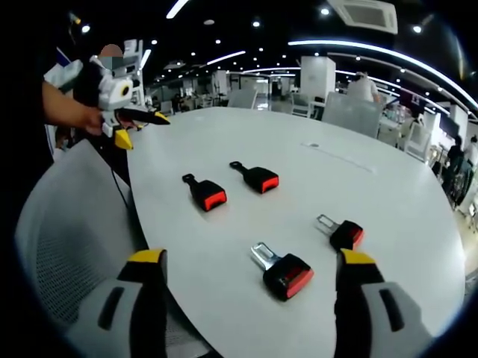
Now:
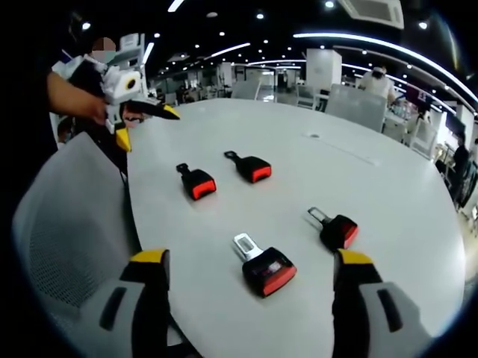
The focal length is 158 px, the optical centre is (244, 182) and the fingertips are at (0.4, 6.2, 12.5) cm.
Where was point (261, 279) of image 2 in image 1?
[284, 283]
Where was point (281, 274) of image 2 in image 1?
[300, 278]
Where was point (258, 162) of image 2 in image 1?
[266, 173]
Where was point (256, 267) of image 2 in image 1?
[278, 273]
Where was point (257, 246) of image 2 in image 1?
[274, 254]
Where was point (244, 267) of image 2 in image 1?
[265, 274]
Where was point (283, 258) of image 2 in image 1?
[302, 263]
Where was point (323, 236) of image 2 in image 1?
[333, 241]
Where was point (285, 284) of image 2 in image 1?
[304, 286]
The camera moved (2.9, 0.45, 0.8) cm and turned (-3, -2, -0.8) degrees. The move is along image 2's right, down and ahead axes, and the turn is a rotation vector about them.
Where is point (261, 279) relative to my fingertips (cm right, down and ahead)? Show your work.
Match in image 1: (284, 283)
Lens distortion: too large to triangulate
Depth ≈ 13.9 cm
Right of the camera ≈ 1.8 cm
Down from the camera ≈ 10.0 cm
Offset = (right, down, depth) − fingertips = (1.8, 10.0, 13.9) − (0.4, 6.2, 12.5) = (1.4, 3.8, 1.4) cm
If I closed now, would that point be between the fingertips? no
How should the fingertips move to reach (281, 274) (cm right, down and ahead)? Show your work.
Match in image 1: (300, 278)
Lens distortion: too large to triangulate
Depth ≈ 14.3 cm
Right of the camera ≈ 3.9 cm
Down from the camera ≈ 9.7 cm
Offset = (right, down, depth) − fingertips = (3.9, 9.7, 14.3) − (0.4, 6.2, 12.5) = (3.5, 3.5, 1.8) cm
If I closed now, would that point be between the fingertips? no
